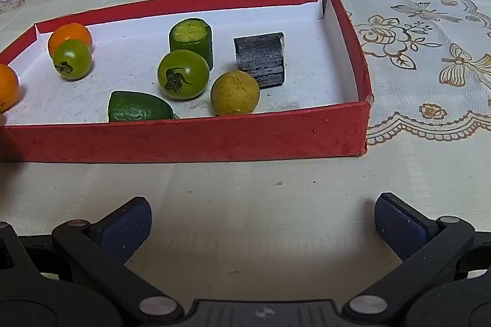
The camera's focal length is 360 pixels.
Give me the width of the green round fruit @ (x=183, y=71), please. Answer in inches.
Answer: around 1.3 inches
